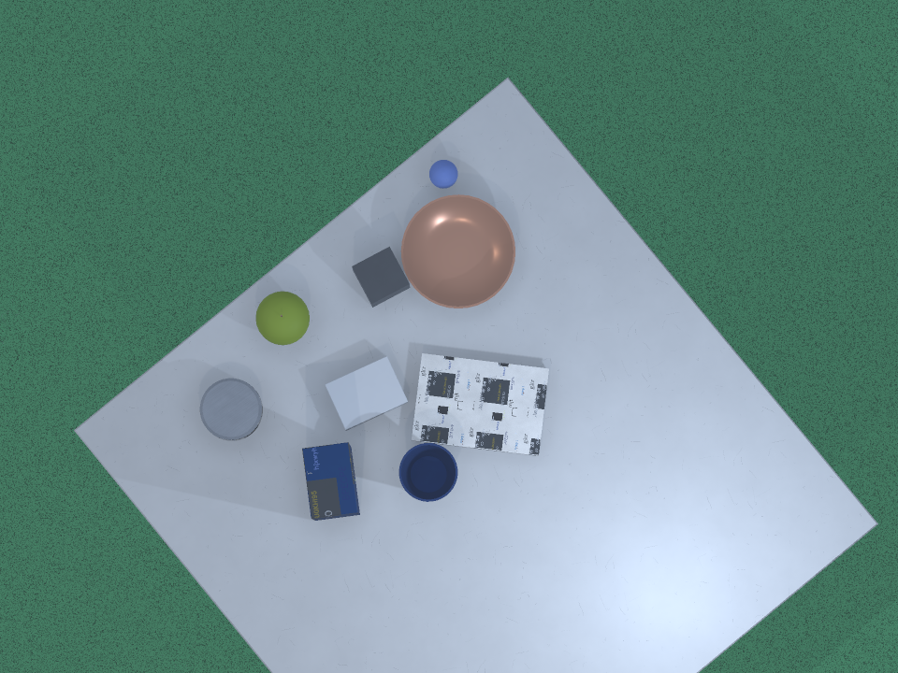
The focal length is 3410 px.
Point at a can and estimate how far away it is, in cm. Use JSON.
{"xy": [231, 409], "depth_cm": 466.2}
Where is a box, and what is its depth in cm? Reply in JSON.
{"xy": [366, 393], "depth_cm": 467.3}
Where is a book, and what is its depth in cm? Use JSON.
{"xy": [480, 405], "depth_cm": 468.2}
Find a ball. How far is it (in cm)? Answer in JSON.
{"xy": [443, 174], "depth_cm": 468.2}
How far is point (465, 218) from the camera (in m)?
4.71
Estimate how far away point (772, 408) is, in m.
4.70
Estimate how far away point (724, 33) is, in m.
5.36
